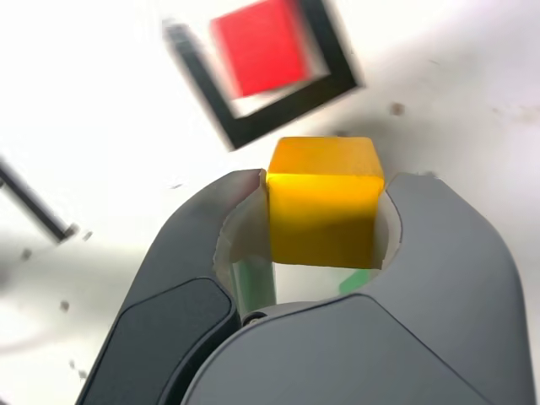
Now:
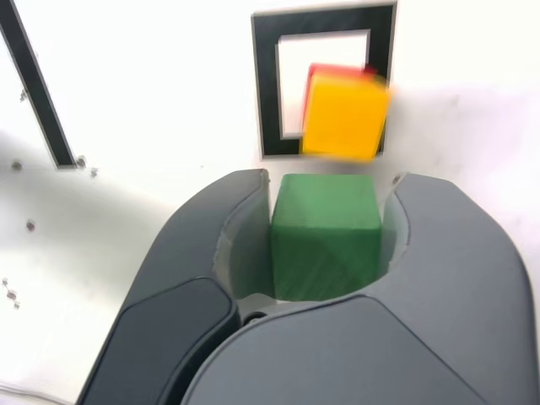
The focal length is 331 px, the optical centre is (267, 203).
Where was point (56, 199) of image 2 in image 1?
[71, 273]
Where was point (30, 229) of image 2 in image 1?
[66, 308]
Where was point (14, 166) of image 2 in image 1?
[24, 255]
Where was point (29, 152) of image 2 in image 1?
[28, 238]
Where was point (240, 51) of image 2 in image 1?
[150, 47]
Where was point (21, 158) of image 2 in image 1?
[27, 245]
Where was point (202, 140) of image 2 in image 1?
[162, 159]
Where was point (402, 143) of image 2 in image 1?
[378, 59]
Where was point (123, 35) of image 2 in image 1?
[41, 89]
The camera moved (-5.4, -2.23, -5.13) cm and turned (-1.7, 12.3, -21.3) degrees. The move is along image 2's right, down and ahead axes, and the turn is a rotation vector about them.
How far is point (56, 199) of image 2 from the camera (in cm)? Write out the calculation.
Match in image 1: (71, 273)
Lens distortion: small
With the camera's turn undone = (71, 273) rotated by (1.7, -12.3, 21.3) degrees = (-52, 171)
Parallax in x = -52 − 56 = -108 px
Pixels from centre = -52 − 267 = -319 px
Depth = (focal length × move right − pixels from centre × move ahead) ÷ parallax = (331 × (-5.4) − (-319) × (-5.13)) ÷ (-108) = (-1787.4 − 1636.47) ÷ (-108) = -3423.87 ÷ (-108) = 31.7 cm
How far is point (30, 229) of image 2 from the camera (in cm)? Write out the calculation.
Match in image 1: (66, 308)
Lens distortion: small
With the camera's turn undone = (66, 308) rotated by (1.7, -12.3, 21.3) degrees = (-74, 207)
Parallax in x = -74 − 30 = -104 px
Pixels from centre = -74 − 267 = -341 px
Depth = (focal length × move right − pixels from centre × move ahead) ÷ parallax = (331 × (-5.4) − (-341) × (-5.13)) ÷ (-104) = (-1787.4 − 1749.33) ÷ (-104) = -3536.73 ÷ (-104) = 34.0 cm
